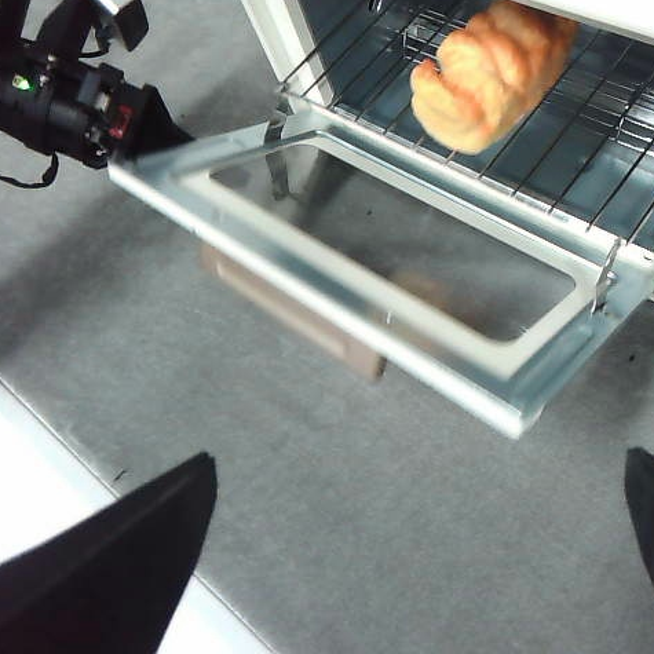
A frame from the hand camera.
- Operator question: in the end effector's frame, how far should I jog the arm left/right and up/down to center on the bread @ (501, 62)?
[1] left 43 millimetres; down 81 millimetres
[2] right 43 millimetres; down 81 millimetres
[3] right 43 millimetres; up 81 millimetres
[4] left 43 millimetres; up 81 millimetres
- [3]
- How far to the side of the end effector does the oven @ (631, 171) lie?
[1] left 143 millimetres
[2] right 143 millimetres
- [2]
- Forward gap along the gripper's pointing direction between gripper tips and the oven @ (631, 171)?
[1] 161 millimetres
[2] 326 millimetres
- [2]
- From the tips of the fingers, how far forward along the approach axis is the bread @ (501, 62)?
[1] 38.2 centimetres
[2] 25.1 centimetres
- [2]
